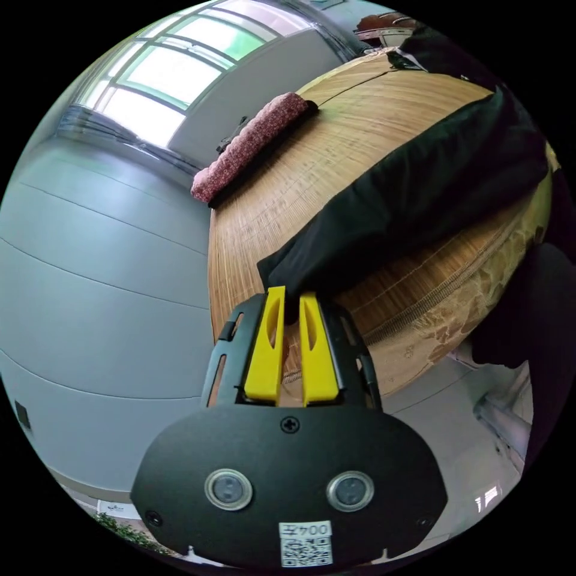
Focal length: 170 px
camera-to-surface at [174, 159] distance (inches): 59.2
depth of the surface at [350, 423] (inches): 1.8
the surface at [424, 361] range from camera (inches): 7.7
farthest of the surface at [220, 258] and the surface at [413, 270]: surface at [220, 258]
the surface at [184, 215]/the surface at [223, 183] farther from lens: surface at [184, 215]
